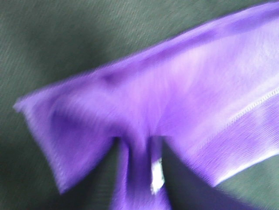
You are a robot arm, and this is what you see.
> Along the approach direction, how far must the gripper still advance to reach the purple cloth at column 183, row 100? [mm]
To be level with the purple cloth at column 183, row 100, the gripper must still advance 59 millimeters.
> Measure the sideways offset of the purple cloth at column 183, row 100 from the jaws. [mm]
The sideways correction needed to align the end effector with the purple cloth at column 183, row 100 is 37 millimeters right.
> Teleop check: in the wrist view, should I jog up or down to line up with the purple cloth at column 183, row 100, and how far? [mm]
The end-effector-frame vertical offset from the gripper line to the purple cloth at column 183, row 100 comes out to 7 millimeters up.
